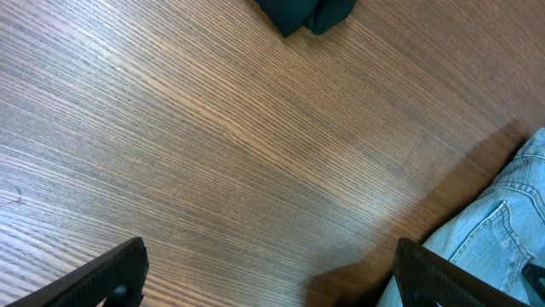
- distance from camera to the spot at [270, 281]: 24.4 cm.
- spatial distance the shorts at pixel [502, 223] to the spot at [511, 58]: 16.7 cm.
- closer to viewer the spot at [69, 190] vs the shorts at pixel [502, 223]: The spot at [69, 190].
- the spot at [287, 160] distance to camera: 23.0 cm.
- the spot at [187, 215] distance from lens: 21.4 cm.
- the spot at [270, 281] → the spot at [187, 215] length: 9.6 cm.
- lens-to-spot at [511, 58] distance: 27.8 cm.
